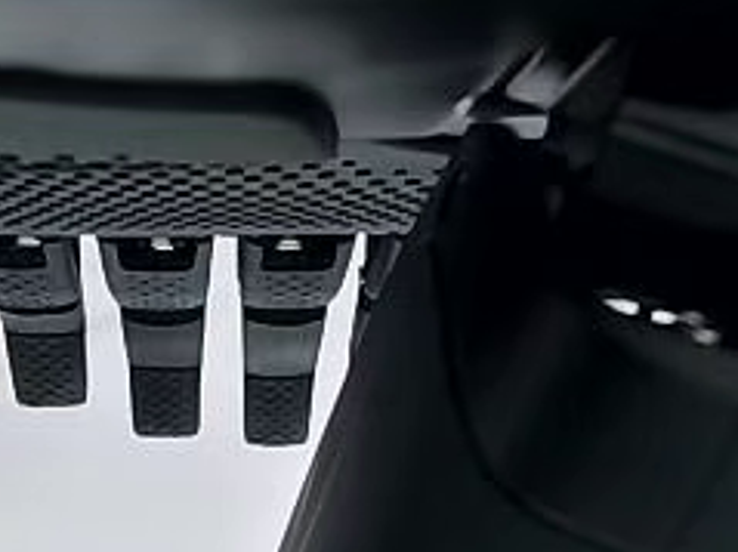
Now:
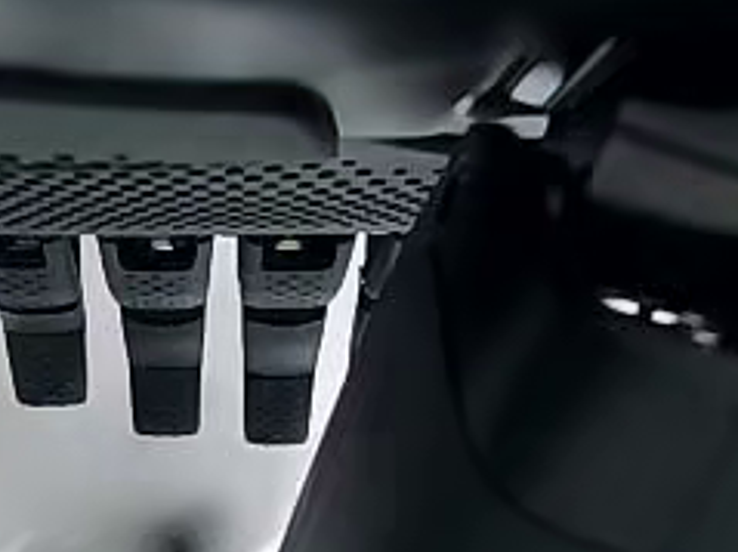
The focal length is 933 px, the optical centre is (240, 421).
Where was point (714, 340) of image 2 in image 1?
on the gripper
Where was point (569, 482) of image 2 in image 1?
on the gripper
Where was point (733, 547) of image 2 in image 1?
on the gripper
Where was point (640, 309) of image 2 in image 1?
on the gripper
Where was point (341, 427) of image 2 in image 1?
on the gripper
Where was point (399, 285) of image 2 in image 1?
on the gripper
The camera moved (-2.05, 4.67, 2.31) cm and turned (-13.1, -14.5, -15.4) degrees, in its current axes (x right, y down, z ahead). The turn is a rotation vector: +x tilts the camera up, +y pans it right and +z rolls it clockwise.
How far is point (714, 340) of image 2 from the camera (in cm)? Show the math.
In image 1: it moves with the camera, so can't triangulate
Depth ≈ 5.8 cm
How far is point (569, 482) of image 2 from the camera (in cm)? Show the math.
In image 1: it moves with the camera, so can't triangulate
Depth ≈ 6.2 cm
